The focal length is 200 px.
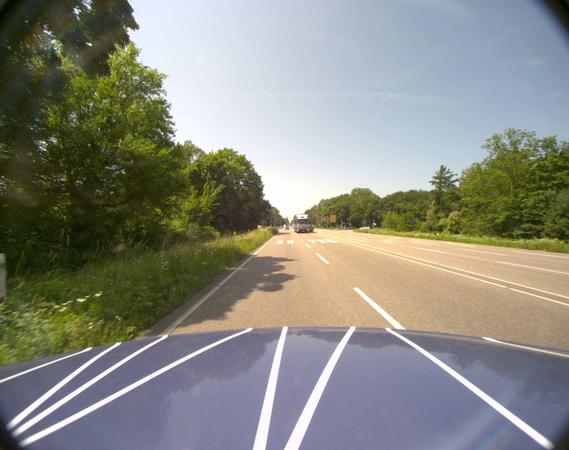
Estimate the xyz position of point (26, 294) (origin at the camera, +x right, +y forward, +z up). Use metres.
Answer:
(-4.10, 3.16, -1.07)

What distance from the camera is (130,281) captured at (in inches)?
173

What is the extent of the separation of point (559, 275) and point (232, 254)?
40.1 feet

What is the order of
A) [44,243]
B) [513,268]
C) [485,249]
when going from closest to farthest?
[513,268], [44,243], [485,249]

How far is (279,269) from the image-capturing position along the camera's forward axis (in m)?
7.67

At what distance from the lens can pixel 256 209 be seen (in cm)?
3624

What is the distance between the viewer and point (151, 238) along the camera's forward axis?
16.1 metres

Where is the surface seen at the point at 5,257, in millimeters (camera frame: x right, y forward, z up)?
(-10428, 7442, -1121)

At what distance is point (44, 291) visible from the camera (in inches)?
140

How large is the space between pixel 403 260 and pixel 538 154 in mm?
33577

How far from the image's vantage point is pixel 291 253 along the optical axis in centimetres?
1182

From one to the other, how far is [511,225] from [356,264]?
112 ft

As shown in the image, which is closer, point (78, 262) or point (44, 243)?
point (78, 262)

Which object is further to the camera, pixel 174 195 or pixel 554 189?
pixel 554 189

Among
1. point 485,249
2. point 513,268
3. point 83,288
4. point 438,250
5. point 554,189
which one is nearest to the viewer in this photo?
point 83,288

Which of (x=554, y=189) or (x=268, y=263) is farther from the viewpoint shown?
(x=554, y=189)

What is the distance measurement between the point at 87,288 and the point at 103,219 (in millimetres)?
10264

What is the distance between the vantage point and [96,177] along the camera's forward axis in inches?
383

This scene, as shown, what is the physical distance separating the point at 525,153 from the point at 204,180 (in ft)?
148

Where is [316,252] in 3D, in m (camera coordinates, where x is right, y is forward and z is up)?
(1.84, 12.02, -1.52)

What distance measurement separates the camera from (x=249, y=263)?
9.05m

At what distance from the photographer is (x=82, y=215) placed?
408 inches

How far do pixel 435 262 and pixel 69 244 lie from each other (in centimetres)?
1813
